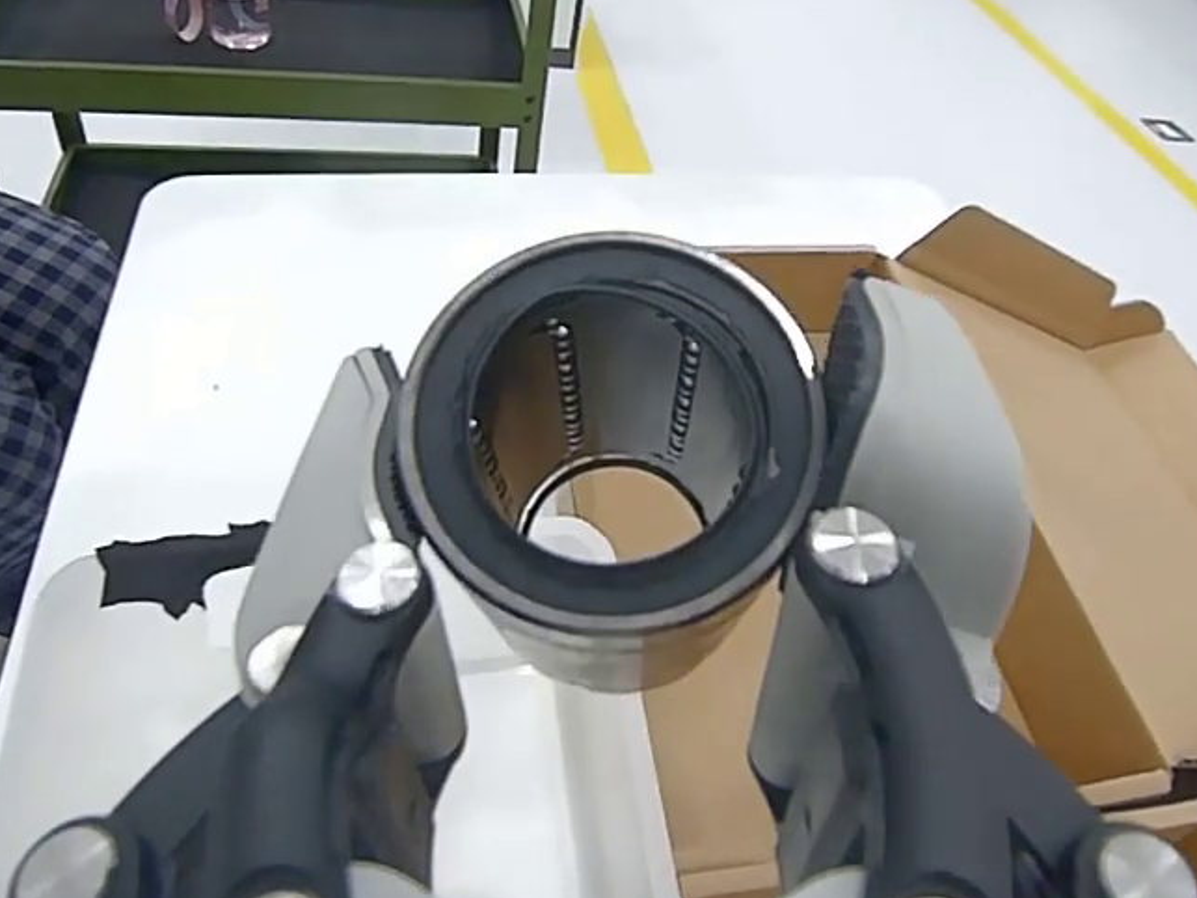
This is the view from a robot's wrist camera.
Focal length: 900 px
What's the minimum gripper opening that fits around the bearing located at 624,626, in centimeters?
5.1 centimeters
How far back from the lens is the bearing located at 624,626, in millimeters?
96 millimeters
